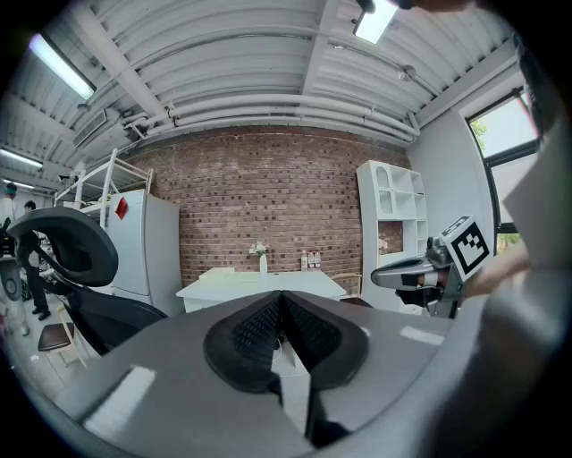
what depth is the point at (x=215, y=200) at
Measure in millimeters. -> around 1407 millimeters
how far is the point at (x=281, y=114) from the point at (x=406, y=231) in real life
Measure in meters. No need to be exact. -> around 2.24 meters
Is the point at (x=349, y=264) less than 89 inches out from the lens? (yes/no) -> yes
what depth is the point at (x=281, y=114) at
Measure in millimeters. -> around 1378 millimeters
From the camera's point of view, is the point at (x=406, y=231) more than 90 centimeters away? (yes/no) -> yes
